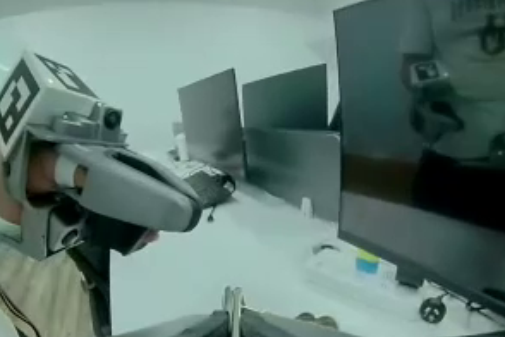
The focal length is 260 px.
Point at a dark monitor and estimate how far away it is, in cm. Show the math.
Pixel: (208, 102)
Opposite edges: (206, 77), (217, 168)
Span in the image = sqrt((217 - 206)**2 + (168 - 77)**2) = 92 px
Actual span ~ 36.2 cm
Depth = focal length * actual span / span in the image = 260 * 36.2 / 92 = 102.3 cm
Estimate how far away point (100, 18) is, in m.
2.59
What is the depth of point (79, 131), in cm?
18.3
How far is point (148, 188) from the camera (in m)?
0.16
